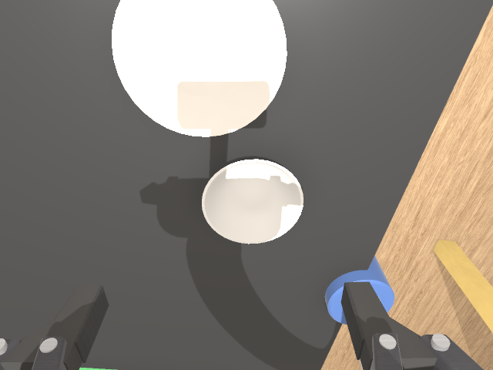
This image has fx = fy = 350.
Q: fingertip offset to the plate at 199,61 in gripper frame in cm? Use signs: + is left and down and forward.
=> (3.4, -2.8, 24.2)
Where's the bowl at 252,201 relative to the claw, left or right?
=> right
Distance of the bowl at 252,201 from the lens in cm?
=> 40.0
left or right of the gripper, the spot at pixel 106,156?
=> left
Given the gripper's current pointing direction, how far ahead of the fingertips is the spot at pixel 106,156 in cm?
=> 24.2
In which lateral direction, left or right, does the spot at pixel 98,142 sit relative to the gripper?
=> left
